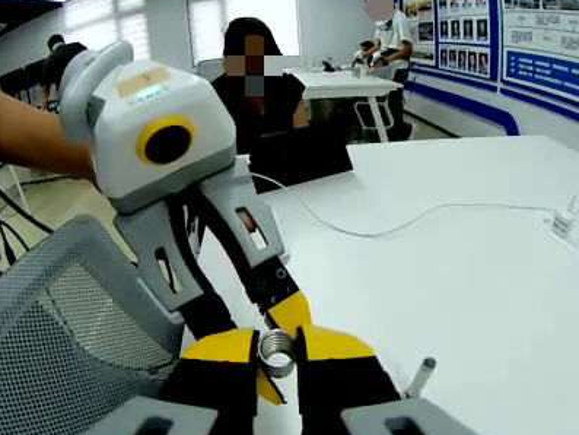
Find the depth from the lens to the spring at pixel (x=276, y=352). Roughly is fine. 4 in
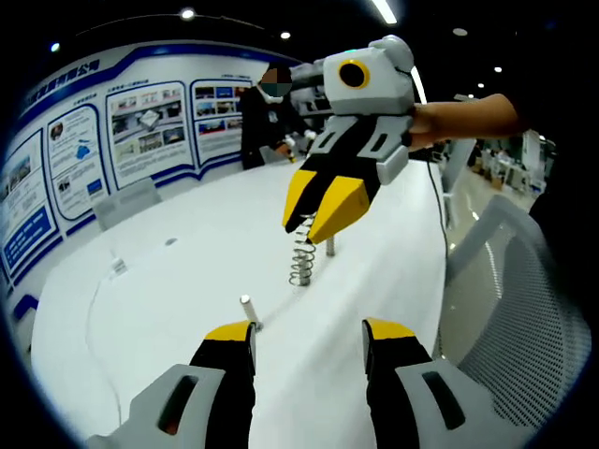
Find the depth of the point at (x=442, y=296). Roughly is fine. 9 in
